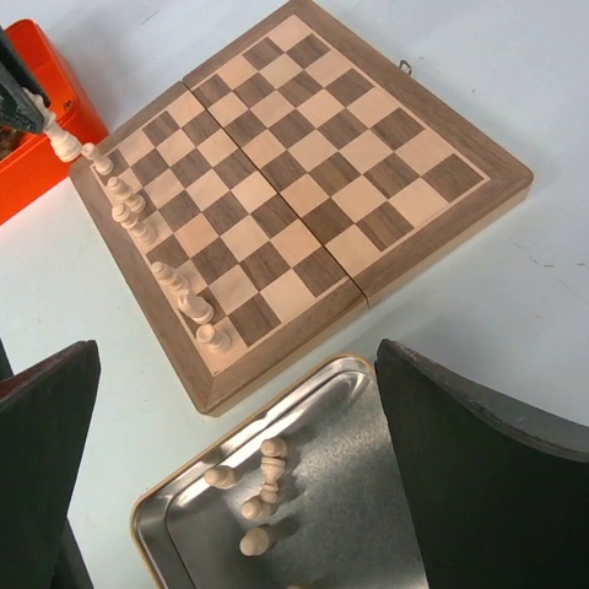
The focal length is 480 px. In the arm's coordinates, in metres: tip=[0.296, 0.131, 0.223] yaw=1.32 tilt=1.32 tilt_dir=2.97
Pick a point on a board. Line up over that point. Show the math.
Board: at (303, 177)
Where the gripper would land: (320, 437)
Gap right in the image ~ 0.002 m
Gap up in the image ~ 0.196 m
Image right, in the arm's axes = (cos(yaw), sin(yaw)) = (cos(1.32), sin(1.32)) = (0.248, 0.969)
Image up, in the arm's axes = (-sin(yaw), cos(yaw)) = (-0.969, 0.248)
Move = gap right * image right + gap up * image up = 0.002 * (0.248, 0.969) + 0.196 * (-0.969, 0.248) = (-0.189, 0.051) m
Target = tip + move = (0.296, 0.131) + (-0.189, 0.051) = (0.107, 0.182) m
Distance to move = sqrt((-0.189)**2 + 0.051**2) = 0.196 m
Lined up to begin with (within 0.02 m)? 0.196 >= 0.02, so no
